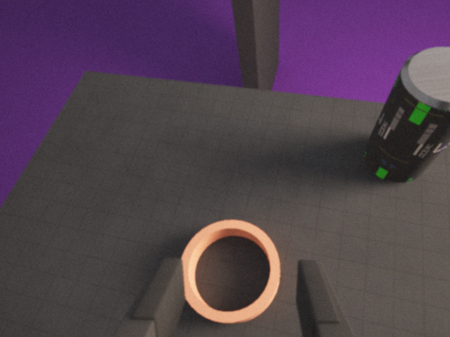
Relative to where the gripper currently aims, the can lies 14cm to the right and 7cm up.
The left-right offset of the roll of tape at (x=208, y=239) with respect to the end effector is 4cm to the left.
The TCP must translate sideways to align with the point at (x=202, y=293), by 4cm to the left.
